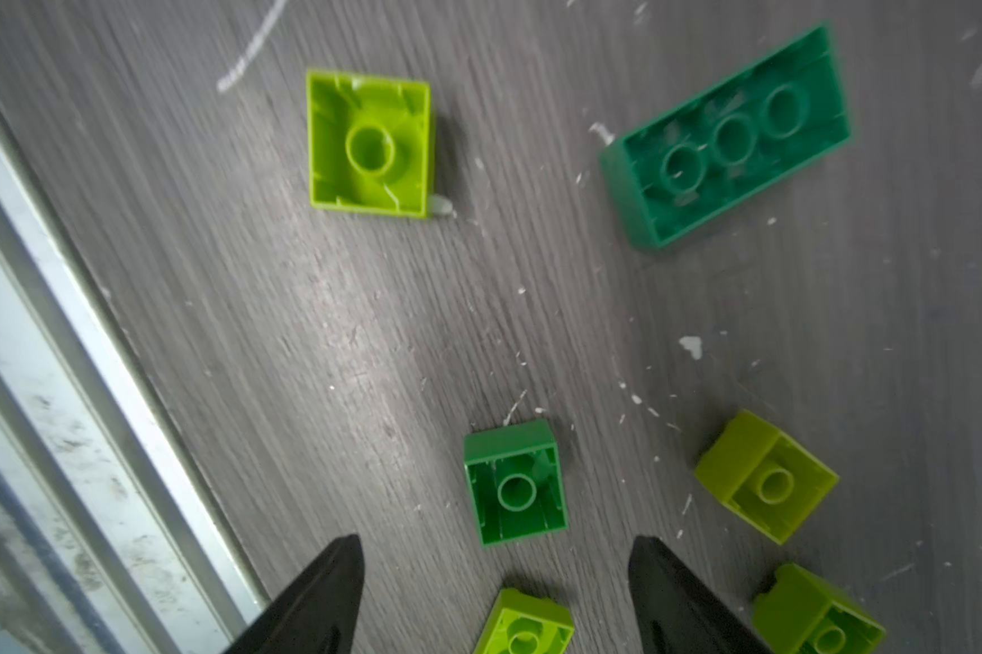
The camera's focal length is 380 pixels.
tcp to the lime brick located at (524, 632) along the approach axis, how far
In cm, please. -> 2.5 centimeters.
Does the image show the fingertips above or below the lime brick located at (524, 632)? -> Above.
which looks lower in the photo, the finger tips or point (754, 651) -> Point (754, 651).
